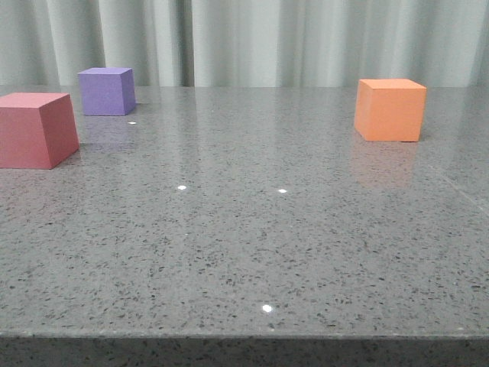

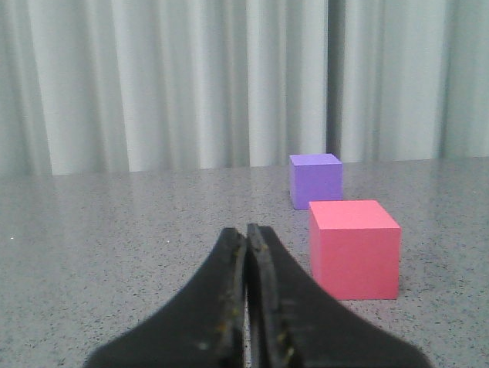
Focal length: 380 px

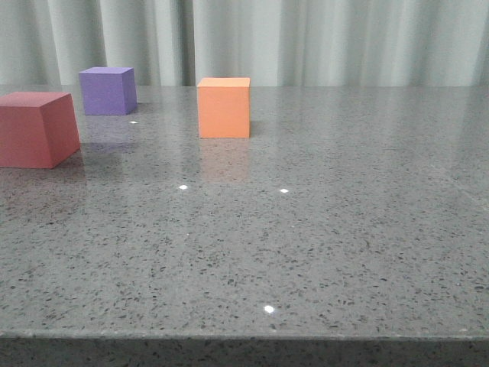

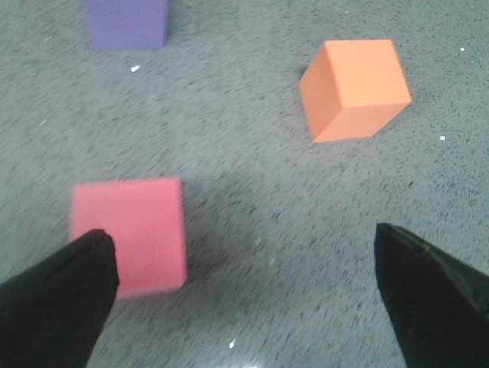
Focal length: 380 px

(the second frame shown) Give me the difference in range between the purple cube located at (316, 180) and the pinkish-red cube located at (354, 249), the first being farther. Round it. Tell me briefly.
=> Close to 19cm.
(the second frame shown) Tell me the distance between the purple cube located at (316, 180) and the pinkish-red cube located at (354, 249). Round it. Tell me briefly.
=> approx 20cm
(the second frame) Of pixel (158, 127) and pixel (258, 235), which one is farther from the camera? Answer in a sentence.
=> Pixel (158, 127) is further.
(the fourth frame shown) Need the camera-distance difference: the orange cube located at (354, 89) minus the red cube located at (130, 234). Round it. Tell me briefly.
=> About 6cm further away.
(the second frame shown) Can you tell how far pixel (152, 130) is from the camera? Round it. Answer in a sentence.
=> I'd estimate 72cm.
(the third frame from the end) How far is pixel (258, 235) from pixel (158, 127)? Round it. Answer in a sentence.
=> The distance is about 65cm.
